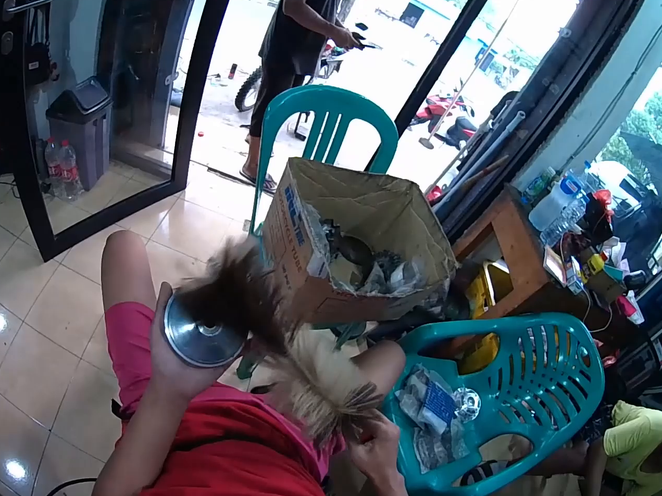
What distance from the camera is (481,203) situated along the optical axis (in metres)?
1.472

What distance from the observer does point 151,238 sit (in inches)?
51.01

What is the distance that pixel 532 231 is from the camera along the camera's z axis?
101.9 centimetres

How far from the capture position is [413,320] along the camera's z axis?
4.984 feet

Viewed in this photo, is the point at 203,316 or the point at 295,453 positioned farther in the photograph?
the point at 295,453

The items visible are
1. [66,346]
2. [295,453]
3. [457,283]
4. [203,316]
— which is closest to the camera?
[203,316]

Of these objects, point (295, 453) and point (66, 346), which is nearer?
point (295, 453)

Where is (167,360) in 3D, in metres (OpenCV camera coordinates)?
(-0.196, 0.135, 0.332)

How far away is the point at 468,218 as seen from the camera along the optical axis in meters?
1.560

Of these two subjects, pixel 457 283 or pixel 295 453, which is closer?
pixel 295 453

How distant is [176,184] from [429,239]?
4.072 ft

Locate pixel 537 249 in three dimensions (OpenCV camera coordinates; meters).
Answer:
(0.727, 0.006, 0.956)

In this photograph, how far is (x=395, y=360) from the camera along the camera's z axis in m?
0.759

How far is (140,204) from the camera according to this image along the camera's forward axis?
1.373m

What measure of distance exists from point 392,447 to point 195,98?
1.360 meters

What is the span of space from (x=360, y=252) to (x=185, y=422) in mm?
771

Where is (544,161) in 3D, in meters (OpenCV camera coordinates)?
(0.935, -0.377, 1.138)

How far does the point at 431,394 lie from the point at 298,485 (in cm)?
68.6

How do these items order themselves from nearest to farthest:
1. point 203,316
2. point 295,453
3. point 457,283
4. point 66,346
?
point 203,316 → point 295,453 → point 66,346 → point 457,283

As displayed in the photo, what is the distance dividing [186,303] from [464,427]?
1044 mm

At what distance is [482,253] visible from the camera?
1614 mm

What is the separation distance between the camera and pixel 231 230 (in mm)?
1394

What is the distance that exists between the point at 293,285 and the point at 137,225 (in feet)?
3.497
